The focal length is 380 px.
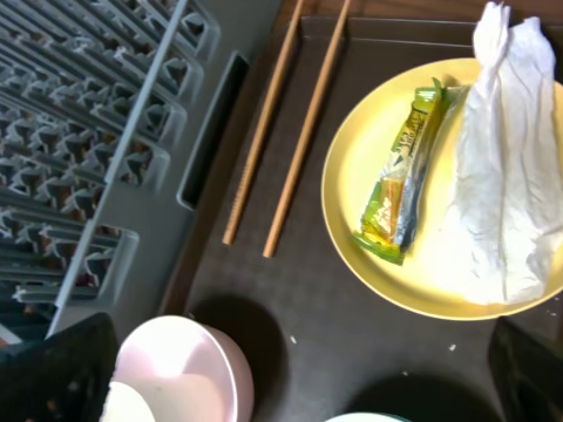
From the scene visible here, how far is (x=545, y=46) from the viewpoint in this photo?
0.744ft

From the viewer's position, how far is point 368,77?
1.025 feet

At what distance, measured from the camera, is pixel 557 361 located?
6.9 centimetres

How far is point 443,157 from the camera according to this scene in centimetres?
26.7

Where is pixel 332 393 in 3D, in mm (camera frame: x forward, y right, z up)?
(274, 37, -132)

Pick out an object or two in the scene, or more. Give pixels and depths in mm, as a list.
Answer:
- green-and-orange plastic snack wrapper (406, 176): 267 mm
- round yellow plate (425, 278): 260 mm

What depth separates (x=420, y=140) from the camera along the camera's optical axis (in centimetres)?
26.6

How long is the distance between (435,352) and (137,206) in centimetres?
24.4

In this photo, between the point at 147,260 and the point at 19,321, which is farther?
the point at 19,321

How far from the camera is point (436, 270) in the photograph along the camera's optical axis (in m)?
0.257

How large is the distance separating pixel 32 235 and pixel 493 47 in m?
0.470

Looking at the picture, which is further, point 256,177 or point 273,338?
point 256,177

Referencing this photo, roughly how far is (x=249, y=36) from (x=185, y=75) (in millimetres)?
80

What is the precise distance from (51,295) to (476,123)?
35.6cm

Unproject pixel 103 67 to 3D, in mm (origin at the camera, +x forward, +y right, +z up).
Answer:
(419, -193, 156)

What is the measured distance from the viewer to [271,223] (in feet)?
1.062

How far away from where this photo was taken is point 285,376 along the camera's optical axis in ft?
0.956

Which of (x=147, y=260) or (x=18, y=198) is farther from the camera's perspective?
(x=18, y=198)
